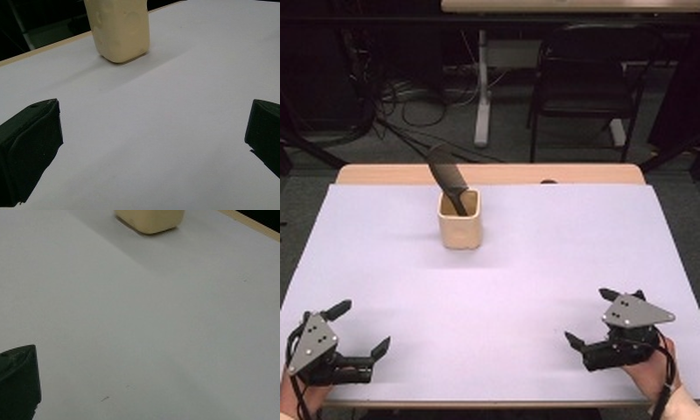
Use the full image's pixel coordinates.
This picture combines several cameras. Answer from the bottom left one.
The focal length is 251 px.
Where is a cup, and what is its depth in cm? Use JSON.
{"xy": [150, 214], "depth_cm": 30.9}
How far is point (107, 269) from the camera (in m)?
0.28
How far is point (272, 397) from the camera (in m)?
0.20
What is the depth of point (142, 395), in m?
0.18
